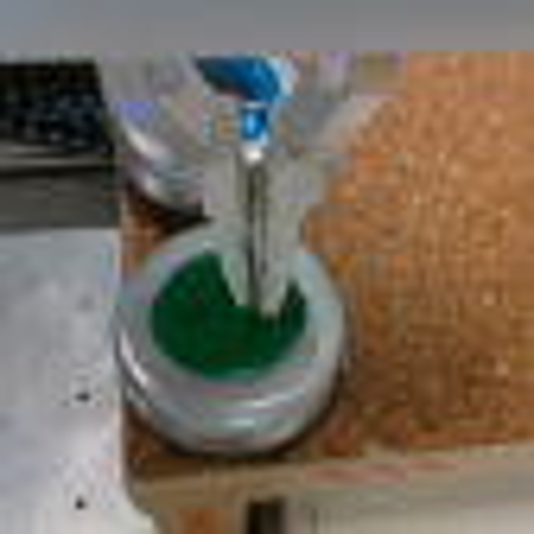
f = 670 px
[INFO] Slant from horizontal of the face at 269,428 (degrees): 71
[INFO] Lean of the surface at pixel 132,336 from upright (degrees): 69
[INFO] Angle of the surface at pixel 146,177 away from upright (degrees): 9
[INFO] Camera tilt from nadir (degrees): 29
